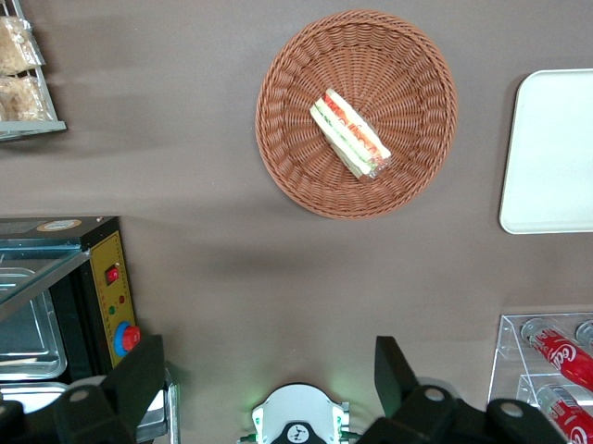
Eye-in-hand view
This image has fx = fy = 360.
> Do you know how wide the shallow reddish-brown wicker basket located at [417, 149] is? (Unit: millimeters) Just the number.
289
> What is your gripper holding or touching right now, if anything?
My gripper isn't holding or touching anything.
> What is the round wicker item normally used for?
Holding or serving food
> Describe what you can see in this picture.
A wrapped sandwich lies in a round wicker basket on a grey surface, with a white tray and red-labelled bottles on the right, a black and yellow oven-like appliance on the left, and packaged food on a rack at the top left.
